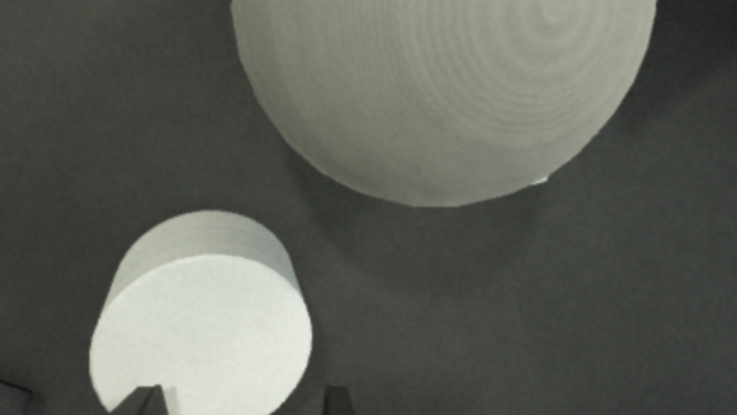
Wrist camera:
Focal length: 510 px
The left-right offset of the cylinder with respect to the end effector is 0.9 cm to the left.
For the fingers to line up with the point at (105,256), the hand should shift 3.6 cm to the left.
In the gripper's frame, the cylinder sits relative to its pointing line, up or down, at 1.0 cm up.
The range from the camera to the cylinder is 9.8 cm.
